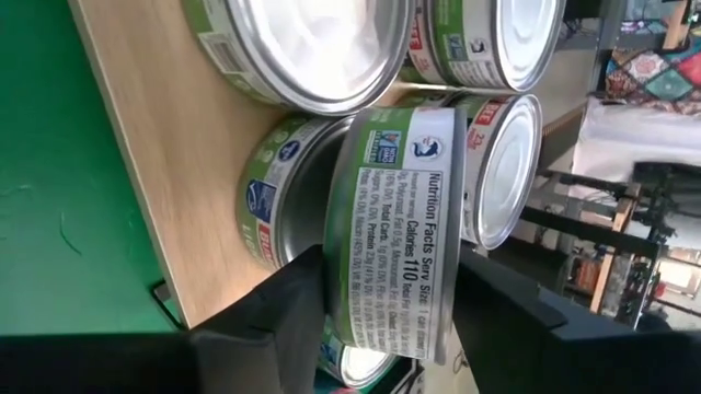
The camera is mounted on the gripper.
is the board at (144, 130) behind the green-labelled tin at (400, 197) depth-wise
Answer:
Yes
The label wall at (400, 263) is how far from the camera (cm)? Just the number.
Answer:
8.9
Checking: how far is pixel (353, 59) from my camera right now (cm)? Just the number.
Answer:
13.7
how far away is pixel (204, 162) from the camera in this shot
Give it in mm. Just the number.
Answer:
137
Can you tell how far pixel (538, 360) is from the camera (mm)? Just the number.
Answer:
61
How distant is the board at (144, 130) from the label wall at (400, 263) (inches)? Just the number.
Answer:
3.8
